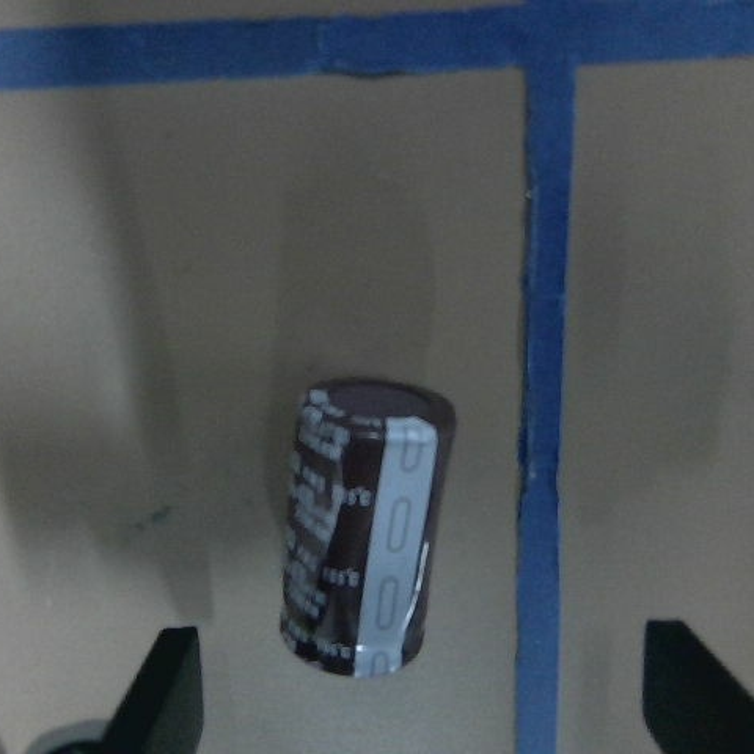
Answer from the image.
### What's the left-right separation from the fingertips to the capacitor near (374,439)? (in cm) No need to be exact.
1 left

